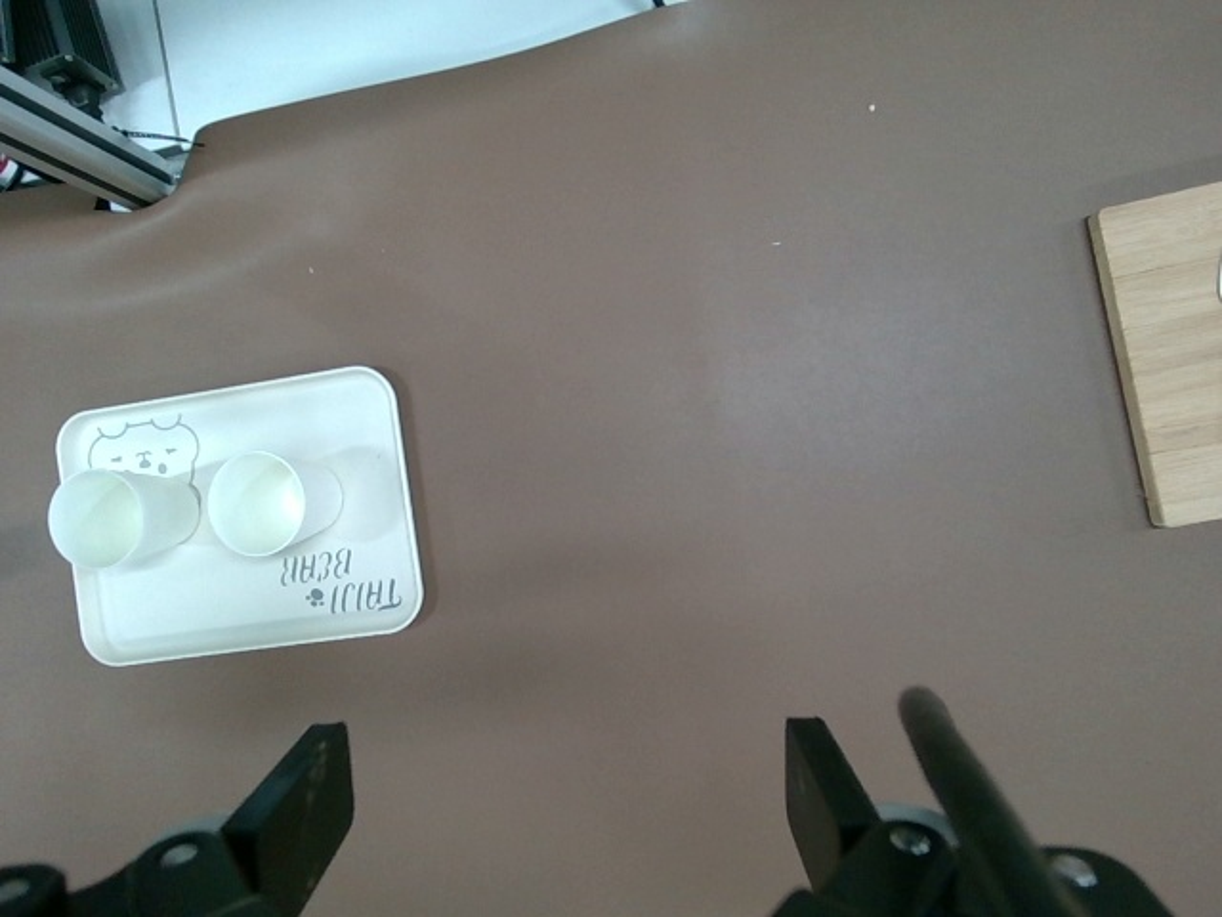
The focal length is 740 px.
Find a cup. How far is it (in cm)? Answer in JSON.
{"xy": [270, 501], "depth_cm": 59.2}
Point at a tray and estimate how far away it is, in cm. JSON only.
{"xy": [197, 600], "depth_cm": 62.8}
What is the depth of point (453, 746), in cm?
60.7
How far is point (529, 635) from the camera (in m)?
0.60
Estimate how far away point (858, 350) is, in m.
0.57
